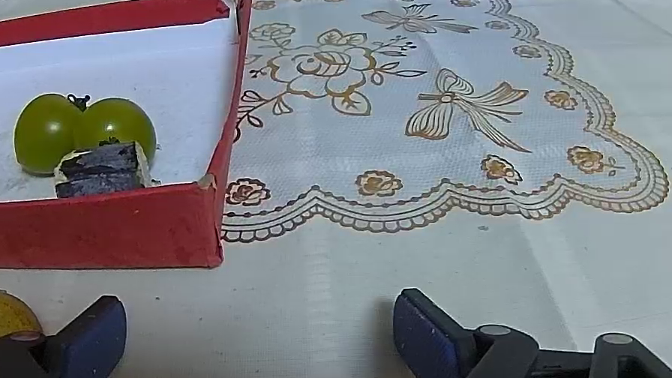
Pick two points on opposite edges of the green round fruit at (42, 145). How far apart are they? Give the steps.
Real size: about 3.5 cm
Endpoints: (36, 174), (54, 94)
Size in the image = sqrt((54 - 36)^2 + (174 - 94)^2) = 82 px
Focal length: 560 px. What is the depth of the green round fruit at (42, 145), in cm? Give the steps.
Depth = focal length * real size / size in the image = 560 * 3.5 / 82 = 23.9 cm
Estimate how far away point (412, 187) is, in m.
0.212
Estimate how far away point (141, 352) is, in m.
0.159
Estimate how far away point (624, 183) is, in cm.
19.8
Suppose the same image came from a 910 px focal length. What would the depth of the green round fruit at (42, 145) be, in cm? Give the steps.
Depth = focal length * real size / size in the image = 910 * 3.5 / 82 = 38.8 cm
